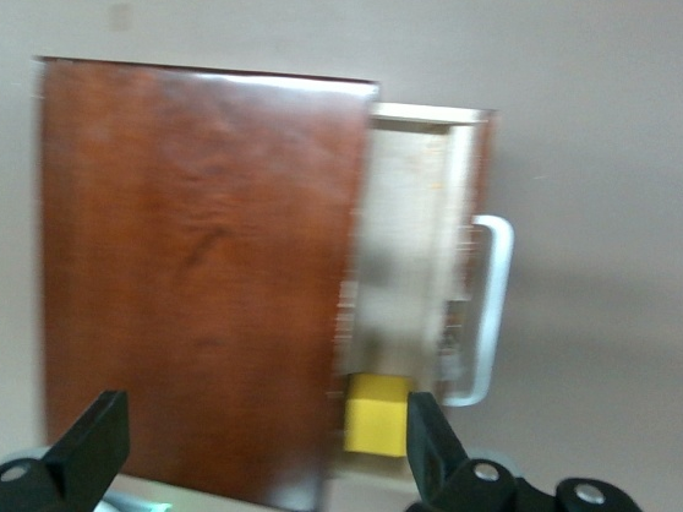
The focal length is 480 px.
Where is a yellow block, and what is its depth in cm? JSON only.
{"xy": [377, 415], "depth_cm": 39.3}
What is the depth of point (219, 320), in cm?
36.8
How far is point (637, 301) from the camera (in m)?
0.503
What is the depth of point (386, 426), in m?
0.394
